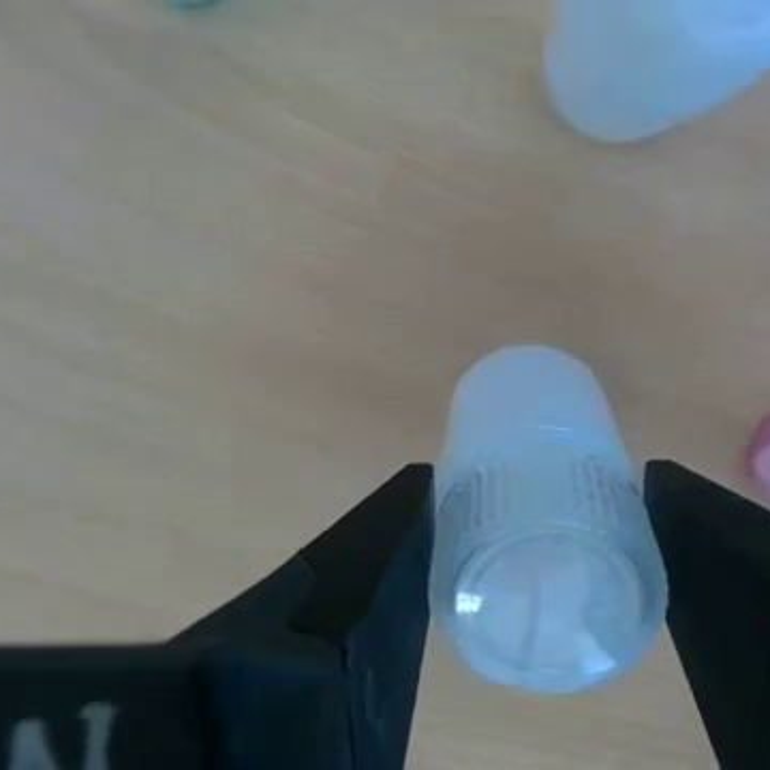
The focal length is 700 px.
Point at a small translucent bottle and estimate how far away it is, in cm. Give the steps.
Location: (548, 570)
Opposite edges: (437, 519), (647, 519)
Apparent size = 647 - 437 = 210 px
True size ≈ 2.8 cm
Distance = focal length × true size / apparent size = 700 × 2.8 / 210 = 9.3 cm
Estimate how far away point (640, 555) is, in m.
0.089
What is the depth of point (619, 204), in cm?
14.5
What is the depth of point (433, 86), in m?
0.140
